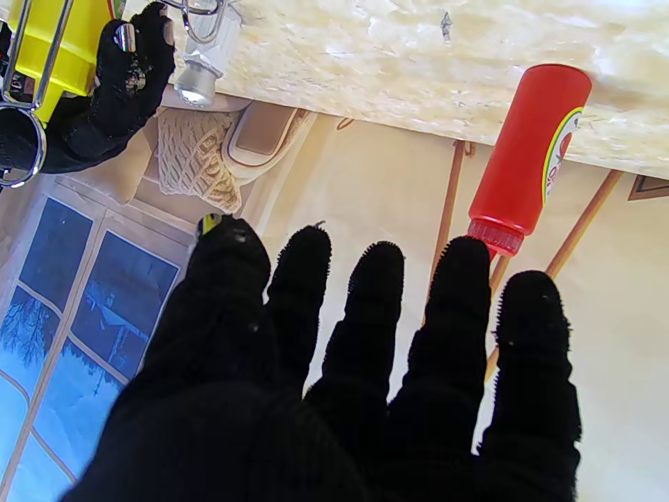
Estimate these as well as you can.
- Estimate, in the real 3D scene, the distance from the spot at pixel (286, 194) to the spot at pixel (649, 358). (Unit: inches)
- approximately 18.9 in
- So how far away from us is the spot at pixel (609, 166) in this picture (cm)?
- approximately 40.6 cm
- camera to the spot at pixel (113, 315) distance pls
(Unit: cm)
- approximately 63.4 cm
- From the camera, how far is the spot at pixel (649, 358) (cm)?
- approximately 39.8 cm
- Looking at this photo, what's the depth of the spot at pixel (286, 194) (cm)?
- approximately 59.1 cm
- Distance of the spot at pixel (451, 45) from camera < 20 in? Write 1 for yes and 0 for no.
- 1
